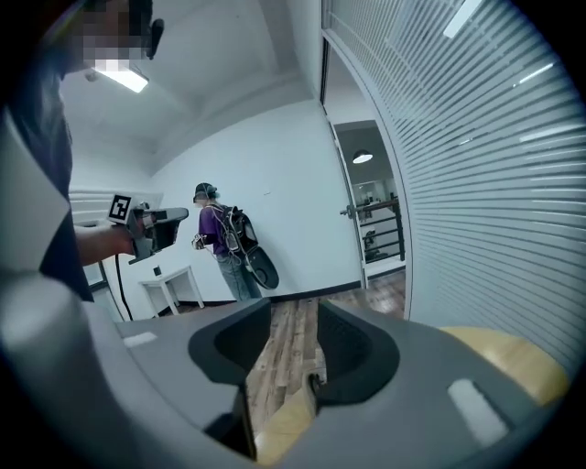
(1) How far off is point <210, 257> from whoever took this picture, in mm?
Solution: It's about 1794mm away.
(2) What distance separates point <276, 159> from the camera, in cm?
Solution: Its depth is about 154cm.
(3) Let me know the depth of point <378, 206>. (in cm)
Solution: About 165cm from the camera.
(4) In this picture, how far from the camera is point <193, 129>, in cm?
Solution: Roughly 164cm from the viewpoint.
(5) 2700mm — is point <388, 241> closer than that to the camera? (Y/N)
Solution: Y.
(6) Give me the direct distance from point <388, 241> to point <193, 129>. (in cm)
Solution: Close to 351cm.
